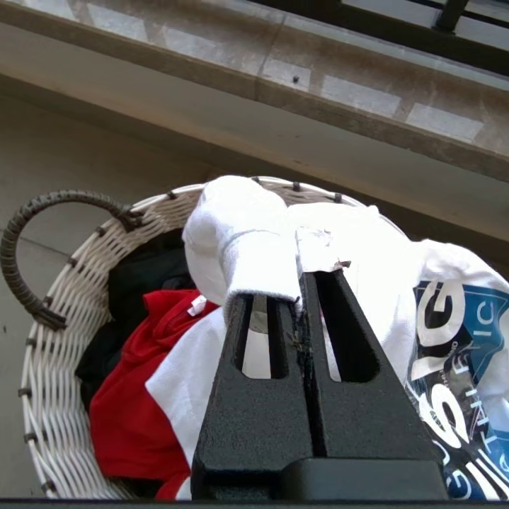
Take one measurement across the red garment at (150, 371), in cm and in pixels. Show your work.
True size ≈ 16.7 cm
Edge pixels: (133, 477), (164, 290)
Apparent size = √((164 - 133)² + (477 - 290)²) = 190 px
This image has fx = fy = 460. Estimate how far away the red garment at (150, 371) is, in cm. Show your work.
Distance from the camera = focal length · true size / apparent size = 460 · 16.7 / 190 = 40.4 cm
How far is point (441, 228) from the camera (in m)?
0.712
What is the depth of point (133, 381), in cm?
39.9
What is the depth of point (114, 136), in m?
0.829
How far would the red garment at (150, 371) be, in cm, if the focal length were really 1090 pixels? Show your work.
Distance from the camera = focal length · true size / apparent size = 1090 · 16.7 / 190 = 95.8 cm
